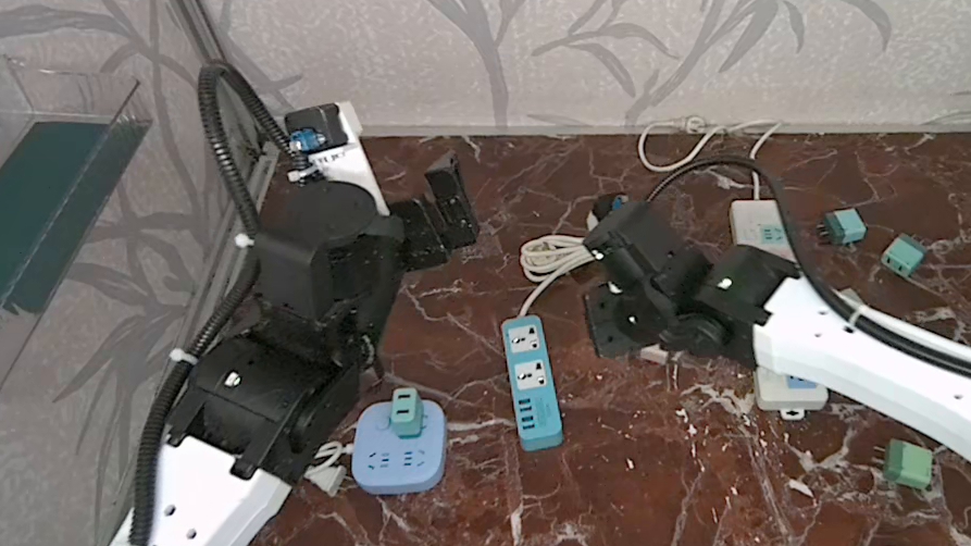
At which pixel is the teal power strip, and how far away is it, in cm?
(540, 429), 91.1 cm
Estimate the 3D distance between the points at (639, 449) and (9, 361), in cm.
61.2
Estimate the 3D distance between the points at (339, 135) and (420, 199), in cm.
7.3
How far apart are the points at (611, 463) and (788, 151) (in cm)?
56.7
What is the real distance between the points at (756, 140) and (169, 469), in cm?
95.2
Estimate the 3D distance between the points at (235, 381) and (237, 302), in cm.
5.4
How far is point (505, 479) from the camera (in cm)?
90.2
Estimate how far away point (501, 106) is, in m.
1.26
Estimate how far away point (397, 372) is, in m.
0.99
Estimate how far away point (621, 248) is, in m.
0.64
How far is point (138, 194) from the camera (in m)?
1.00
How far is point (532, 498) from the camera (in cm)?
88.9
